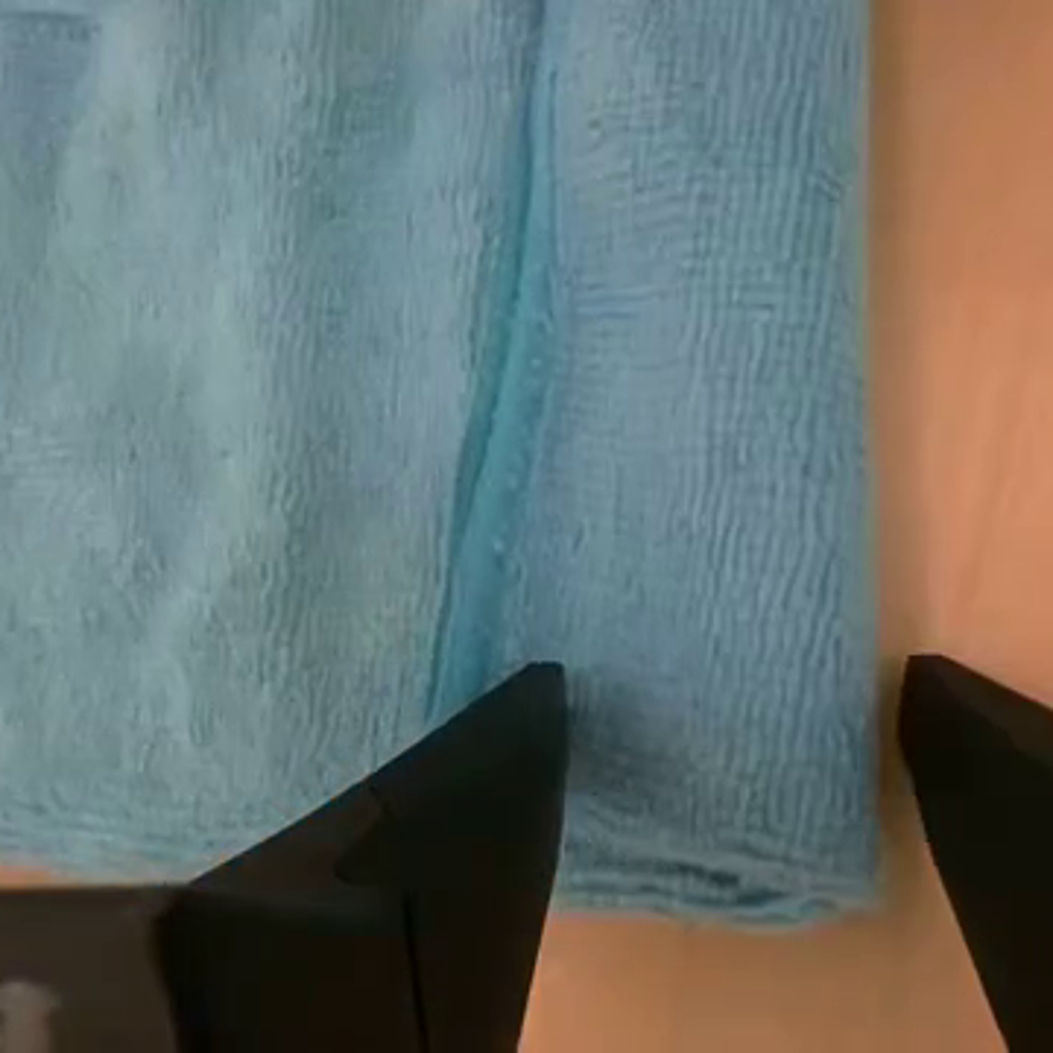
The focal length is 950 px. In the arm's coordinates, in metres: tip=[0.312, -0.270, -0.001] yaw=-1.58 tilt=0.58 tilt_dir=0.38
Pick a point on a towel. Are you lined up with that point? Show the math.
Towel: at (226, 440)
Going straight down, the gripper lands at: (737, 700)
Error right in the picture ≈ -0.076 m
Error up in the picture ≈ 0.038 m
Picture right, in the arm's axes = (cos(yaw), sin(yaw)) = (cos(-1.58), sin(-1.58)) = (-0.009, -1.000)
Picture up, in the arm's axes = (-sin(yaw), cos(yaw)) = (1.000, -0.009)
Move = error right × picture right + error up × picture up = -0.076 × (-0.009, -1.000) + 0.038 × (1.000, -0.009) = (0.039, 0.076) m
Goal = tip + move = (0.312, -0.270) + (0.039, 0.076) = (0.351, -0.194) m
Length of the move = √(0.039² + 0.076²) = 0.085 m
Lined up (within 0.02 m)? 0.085 ≥ 0.02, so no
